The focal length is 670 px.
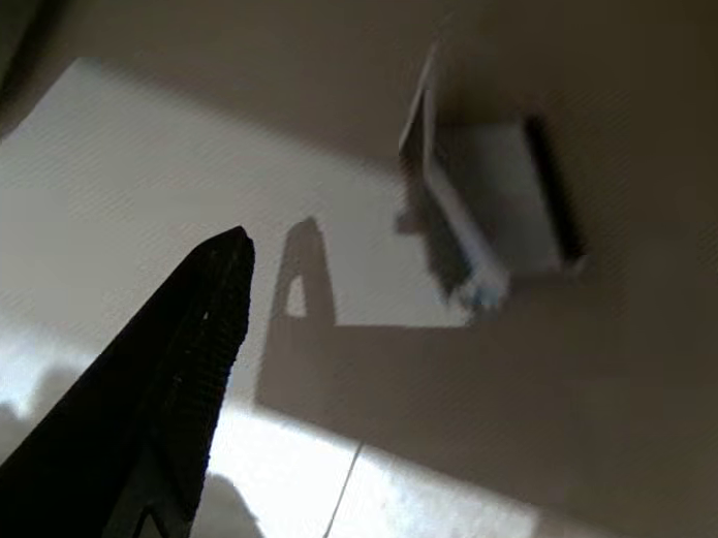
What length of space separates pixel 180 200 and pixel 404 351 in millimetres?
68

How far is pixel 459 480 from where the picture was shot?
0.537 ft

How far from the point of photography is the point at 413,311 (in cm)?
16.8

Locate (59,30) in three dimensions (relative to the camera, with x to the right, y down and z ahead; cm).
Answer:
(-7.7, -6.2, 18.1)

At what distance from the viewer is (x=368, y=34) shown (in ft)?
0.58

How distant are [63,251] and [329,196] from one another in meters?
0.07

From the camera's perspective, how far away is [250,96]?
0.581ft

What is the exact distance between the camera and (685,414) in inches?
6.32

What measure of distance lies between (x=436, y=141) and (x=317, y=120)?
0.03 metres

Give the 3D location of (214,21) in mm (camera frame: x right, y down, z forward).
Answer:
(-37, -65, 180)

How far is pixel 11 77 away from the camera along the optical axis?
0.18 m

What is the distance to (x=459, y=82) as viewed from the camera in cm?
17.4

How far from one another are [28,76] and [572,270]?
0.15 metres

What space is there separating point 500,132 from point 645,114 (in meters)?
0.04

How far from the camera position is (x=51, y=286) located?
17.5 centimetres

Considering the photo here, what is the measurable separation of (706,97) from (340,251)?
106 millimetres

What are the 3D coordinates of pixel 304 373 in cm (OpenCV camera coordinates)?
(-1.3, 2.6, 16.8)

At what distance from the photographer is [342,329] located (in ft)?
0.55
